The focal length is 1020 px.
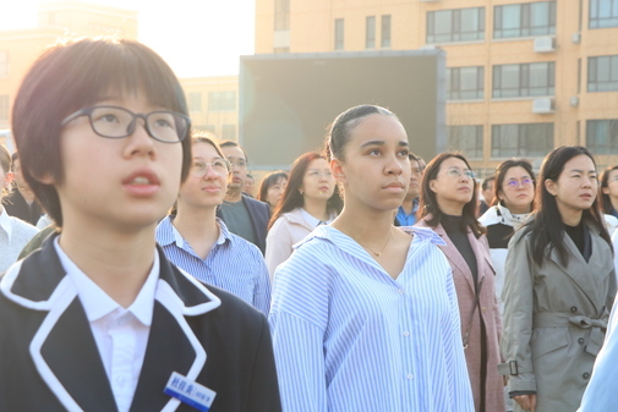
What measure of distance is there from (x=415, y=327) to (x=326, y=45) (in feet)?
179

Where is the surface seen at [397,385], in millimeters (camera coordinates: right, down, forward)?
(326, 666, 3768)

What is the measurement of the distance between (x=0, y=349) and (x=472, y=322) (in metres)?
5.22

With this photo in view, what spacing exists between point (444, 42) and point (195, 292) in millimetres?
53970

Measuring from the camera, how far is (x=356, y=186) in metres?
4.33

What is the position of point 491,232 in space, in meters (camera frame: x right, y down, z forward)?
(1.65, 0.24, 9.20)

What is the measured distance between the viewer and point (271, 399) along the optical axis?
2.36m

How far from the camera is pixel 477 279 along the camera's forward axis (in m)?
7.06

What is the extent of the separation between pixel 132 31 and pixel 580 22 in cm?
4995

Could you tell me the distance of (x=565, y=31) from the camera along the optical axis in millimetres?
51670

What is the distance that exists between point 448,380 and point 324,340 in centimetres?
51

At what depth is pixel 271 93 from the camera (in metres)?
19.8

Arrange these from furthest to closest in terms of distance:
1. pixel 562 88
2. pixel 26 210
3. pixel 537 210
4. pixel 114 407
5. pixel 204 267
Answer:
pixel 562 88
pixel 26 210
pixel 537 210
pixel 204 267
pixel 114 407

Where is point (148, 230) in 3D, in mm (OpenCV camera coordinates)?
(-360, 55, 2320)

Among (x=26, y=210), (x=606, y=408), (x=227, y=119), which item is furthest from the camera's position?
(x=227, y=119)

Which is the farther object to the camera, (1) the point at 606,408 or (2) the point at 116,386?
(1) the point at 606,408

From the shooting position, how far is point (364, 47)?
57.2 metres

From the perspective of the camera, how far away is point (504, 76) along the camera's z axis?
5355 cm

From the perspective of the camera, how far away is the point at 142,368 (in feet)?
7.14

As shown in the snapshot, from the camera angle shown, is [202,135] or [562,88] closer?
[202,135]

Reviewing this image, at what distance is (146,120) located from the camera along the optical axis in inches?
89.5

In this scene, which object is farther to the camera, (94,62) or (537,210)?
(537,210)

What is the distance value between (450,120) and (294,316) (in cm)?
5142
